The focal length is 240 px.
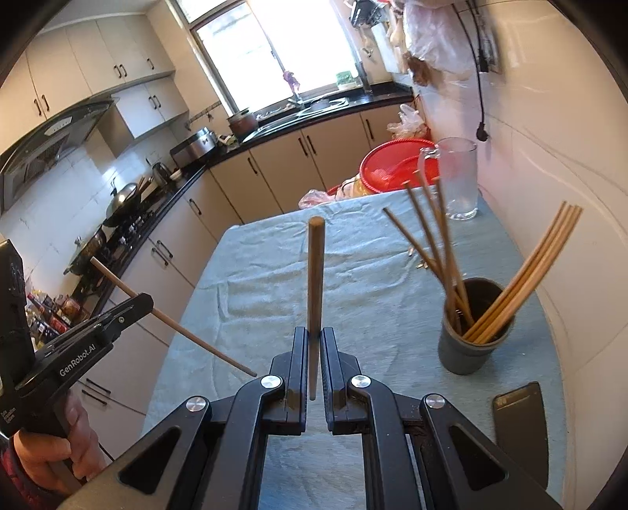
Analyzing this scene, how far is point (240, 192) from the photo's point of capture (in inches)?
65.52

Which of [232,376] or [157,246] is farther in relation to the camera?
[157,246]

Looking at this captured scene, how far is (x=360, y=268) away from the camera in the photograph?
42.3 centimetres

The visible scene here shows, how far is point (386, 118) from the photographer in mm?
1139

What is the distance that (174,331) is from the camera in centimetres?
110.6

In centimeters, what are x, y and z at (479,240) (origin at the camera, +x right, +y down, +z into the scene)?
(31.2, -5.6, 35.6)

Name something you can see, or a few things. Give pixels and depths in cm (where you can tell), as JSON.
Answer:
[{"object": "brown wooden chopstick", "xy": [314, 270]}, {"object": "dark grey cylindrical holder", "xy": [467, 349], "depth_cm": 18.7}]

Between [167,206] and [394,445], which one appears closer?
[394,445]

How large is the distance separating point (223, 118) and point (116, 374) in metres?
2.025

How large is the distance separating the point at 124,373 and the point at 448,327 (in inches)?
46.39

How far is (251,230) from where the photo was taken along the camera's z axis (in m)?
0.651

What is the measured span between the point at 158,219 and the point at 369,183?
1070 millimetres

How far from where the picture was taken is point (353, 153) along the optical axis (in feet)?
4.416

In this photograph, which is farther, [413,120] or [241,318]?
[413,120]

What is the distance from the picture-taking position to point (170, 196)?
4.157 feet

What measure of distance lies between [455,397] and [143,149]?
91.79 inches

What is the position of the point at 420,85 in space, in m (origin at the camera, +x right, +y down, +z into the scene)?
(0.463, -0.769, 0.690)

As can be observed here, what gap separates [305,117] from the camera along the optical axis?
50.13 inches
